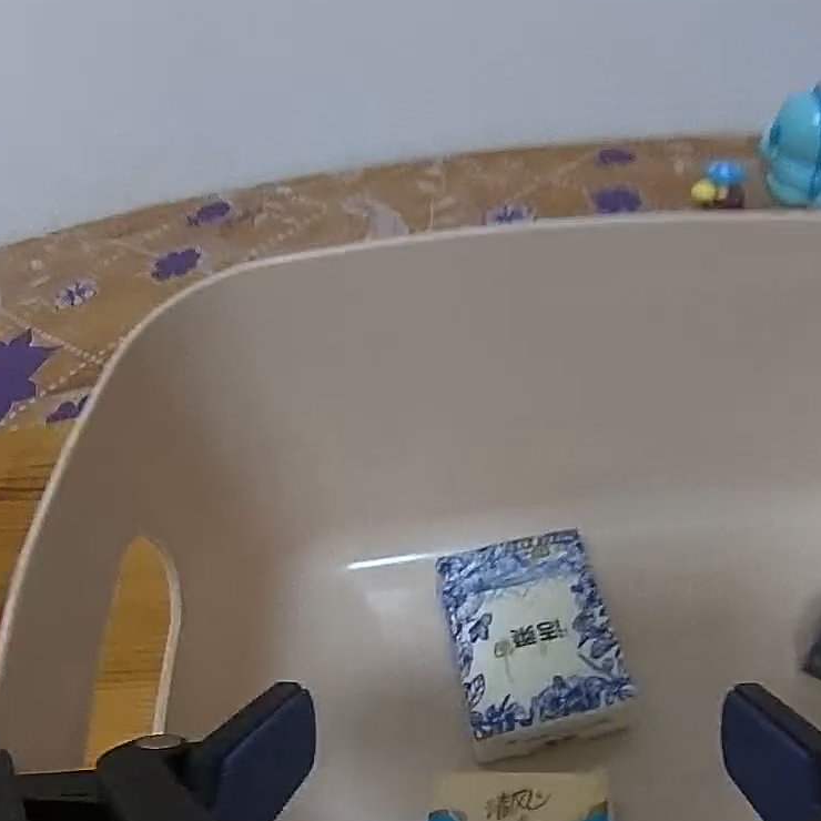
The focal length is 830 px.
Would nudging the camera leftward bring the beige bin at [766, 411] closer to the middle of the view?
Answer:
no
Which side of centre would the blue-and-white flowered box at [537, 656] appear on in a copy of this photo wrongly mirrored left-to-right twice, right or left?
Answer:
right
